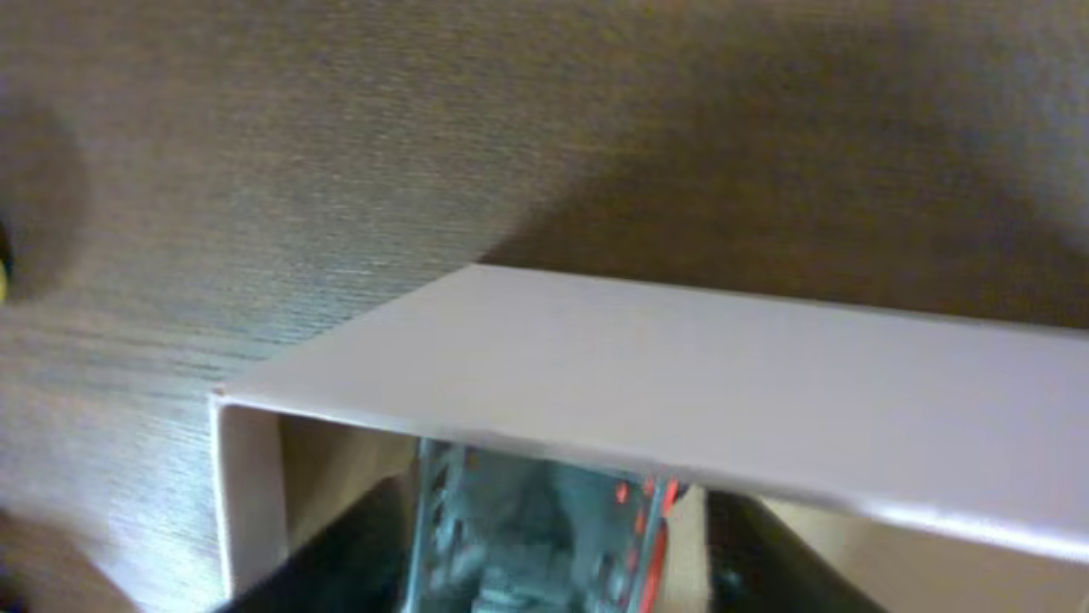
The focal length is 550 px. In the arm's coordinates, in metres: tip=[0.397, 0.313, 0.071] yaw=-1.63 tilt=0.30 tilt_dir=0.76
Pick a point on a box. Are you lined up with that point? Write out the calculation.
Box: at (902, 418)
Going straight down, the gripper lands at: (538, 507)
Offset right in the image ≈ 0.055 m
Offset up in the image ≈ 0.021 m
Image right, in the arm's axes = (cos(yaw), sin(yaw)) = (cos(-1.63), sin(-1.63)) = (-0.059, -0.998)
Image up, in the arm's axes = (-sin(yaw), cos(yaw)) = (0.998, -0.059)
Move = offset right × image right + offset up × image up = 0.055 × (-0.059, -0.998) + 0.021 × (0.998, -0.059) = (0.018, -0.056) m
Target = tip + move = (0.397, 0.313) + (0.018, -0.056) = (0.415, 0.257) m
Distance to move = √(0.018² + (-0.056)²) = 0.059 m
Lined up (within 0.02 m)? 0.059 ≥ 0.02, so no
